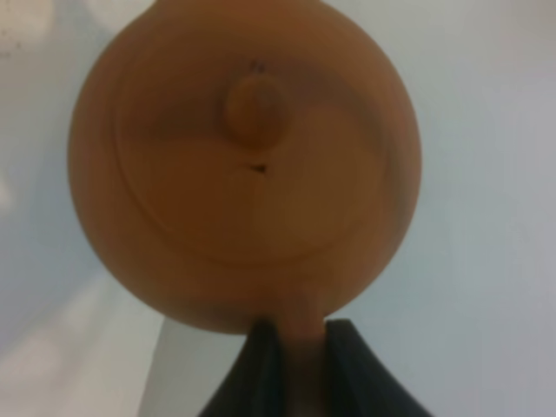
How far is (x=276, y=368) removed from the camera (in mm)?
99

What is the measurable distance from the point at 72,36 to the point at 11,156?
0.196 feet

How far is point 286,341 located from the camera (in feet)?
0.36

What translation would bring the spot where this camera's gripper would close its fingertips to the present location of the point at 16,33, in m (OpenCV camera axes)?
(-0.107, -0.100, 0.093)

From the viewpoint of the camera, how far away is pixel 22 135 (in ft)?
0.75

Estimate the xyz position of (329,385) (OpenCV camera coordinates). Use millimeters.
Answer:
(10, 35, 105)

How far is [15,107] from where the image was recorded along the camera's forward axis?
22.3 centimetres

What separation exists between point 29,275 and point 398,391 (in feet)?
0.71

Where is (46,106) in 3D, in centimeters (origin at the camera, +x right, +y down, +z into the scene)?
(-10.3, -4.6, 23.7)

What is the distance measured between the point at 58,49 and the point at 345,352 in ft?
0.65

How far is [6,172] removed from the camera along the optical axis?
227mm

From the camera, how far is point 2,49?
209 millimetres

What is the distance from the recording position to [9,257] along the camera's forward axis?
0.788 feet

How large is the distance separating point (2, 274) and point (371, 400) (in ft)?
0.69

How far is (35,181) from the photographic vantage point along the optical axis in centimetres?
24.2

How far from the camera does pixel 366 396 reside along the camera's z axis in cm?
8.4

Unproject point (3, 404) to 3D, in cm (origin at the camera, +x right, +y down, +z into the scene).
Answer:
(-13.3, 9.4, 25.7)

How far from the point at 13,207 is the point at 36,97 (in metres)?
0.05
